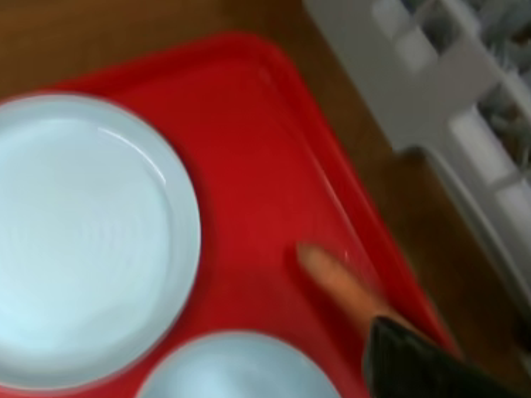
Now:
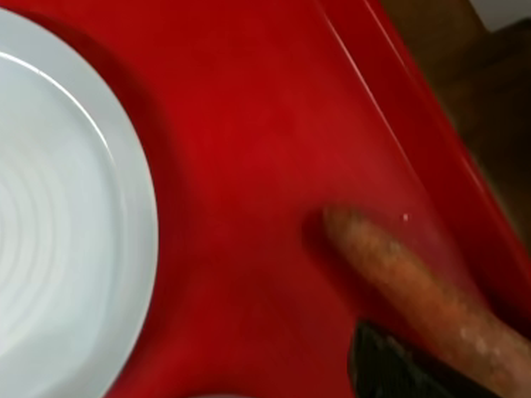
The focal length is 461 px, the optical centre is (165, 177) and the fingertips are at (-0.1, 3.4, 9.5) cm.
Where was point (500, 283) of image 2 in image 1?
[402, 297]
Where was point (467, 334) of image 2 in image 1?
[378, 315]
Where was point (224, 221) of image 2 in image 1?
[237, 248]
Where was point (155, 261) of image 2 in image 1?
[196, 263]
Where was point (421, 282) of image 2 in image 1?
[352, 286]
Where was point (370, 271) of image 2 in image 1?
[322, 278]
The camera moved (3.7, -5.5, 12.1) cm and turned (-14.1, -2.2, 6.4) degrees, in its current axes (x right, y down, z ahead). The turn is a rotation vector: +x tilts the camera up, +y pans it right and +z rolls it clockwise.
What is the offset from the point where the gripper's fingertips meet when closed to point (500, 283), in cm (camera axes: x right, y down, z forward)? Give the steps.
Same point in image 1: (402, 297)
Lens distortion: small
With the camera's turn undone = (402, 297) rotated by (14.1, 2.2, -6.4) degrees = (424, 155)
Disparity in y = 155 - 283 = -128 px
Pixels from centre = 155 - 177 = -22 px
Depth = (focal length · move down - pixels from centre · move ahead) / disparity = (461 · (-5.5) - (-22) · 12.1) / (-128) = (-2535.5 - (-266.2)) / (-128) = -2269.3 / (-128) = 17.7 cm
Right of the camera = (x - centre x) · depth / focal length = (500 - 165) · 17.7 / 461 = 12.9 cm
Down from the camera = (y - centre y) · depth / focal length = (283 - 177) · 17.7 / 461 = 4.1 cm
Offset = (right, down, depth) - fingertips = (12.9, 4.1, 17.7) - (-0.1, 3.4, 9.5) = (13.0, 0.7, 8.2) cm
Would closing now pinch that exact spot? no
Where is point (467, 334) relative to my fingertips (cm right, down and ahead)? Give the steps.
Same point in image 1: (378, 315)
Lens distortion: small
With the camera's turn undone = (378, 315) rotated by (14.1, 2.2, -6.4) degrees = (399, 175)
Disparity in y = 175 - 334 = -159 px
Pixels from centre = 175 - 177 = -2 px
Depth = (focal length · move down - pixels from centre · move ahead) / disparity = (461 · (-5.5) - (-2) · 12.1) / (-159) = (-2535.5 - (-24.2)) / (-159) = -2511.3 / (-159) = 15.8 cm
Right of the camera ≈ 10.5 cm
Down from the camera ≈ 5.4 cm
Offset = (right, down, depth) - fingertips = (10.5, 5.4, 15.8) - (-0.1, 3.4, 9.5) = (10.6, 2.0, 6.3) cm
Would closing now pinch that exact spot? no
